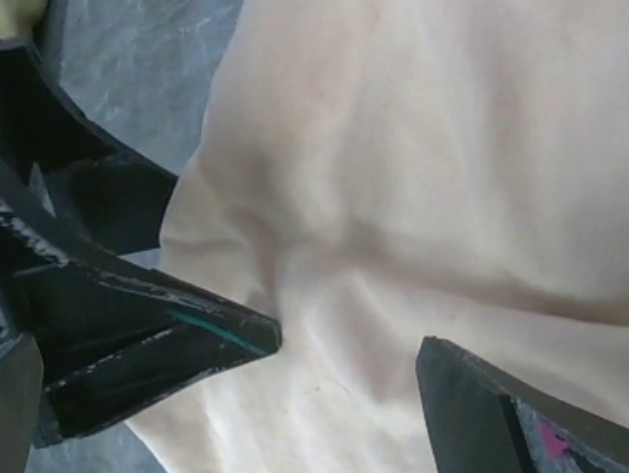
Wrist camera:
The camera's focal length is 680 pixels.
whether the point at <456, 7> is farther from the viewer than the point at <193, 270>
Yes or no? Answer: no
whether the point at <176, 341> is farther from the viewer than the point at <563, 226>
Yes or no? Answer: yes
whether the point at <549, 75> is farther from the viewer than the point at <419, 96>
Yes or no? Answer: no
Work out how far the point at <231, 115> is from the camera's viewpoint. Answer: 9.8in
